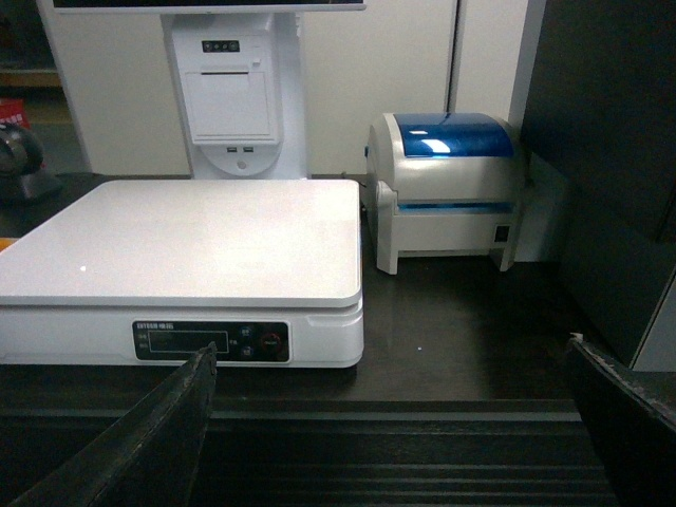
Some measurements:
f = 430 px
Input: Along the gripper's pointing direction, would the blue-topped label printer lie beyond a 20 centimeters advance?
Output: Yep.
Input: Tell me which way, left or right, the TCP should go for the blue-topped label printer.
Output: right
